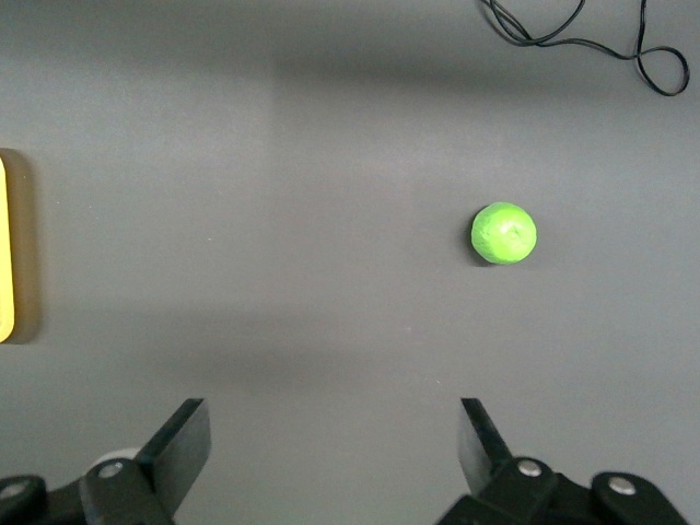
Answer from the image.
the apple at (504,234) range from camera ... 19.3 in.
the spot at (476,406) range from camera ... 5.4 in.
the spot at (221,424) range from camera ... 23.8 in.
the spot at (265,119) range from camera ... 21.3 in.
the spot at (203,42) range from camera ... 20.8 in.
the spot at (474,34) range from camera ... 20.7 in.
